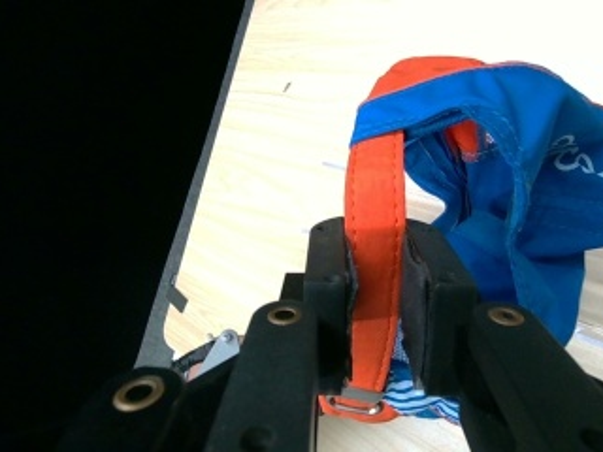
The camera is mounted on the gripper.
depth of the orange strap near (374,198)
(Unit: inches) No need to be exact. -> It's roughly 4in from the lens.
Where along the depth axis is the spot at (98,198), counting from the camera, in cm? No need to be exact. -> The depth is 118cm.
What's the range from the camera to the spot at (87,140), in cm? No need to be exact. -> 111cm from the camera.
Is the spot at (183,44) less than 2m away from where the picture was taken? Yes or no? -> Yes
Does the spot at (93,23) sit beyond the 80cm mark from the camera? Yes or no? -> Yes
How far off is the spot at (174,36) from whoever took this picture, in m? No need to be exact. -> I'd estimate 1.19m.
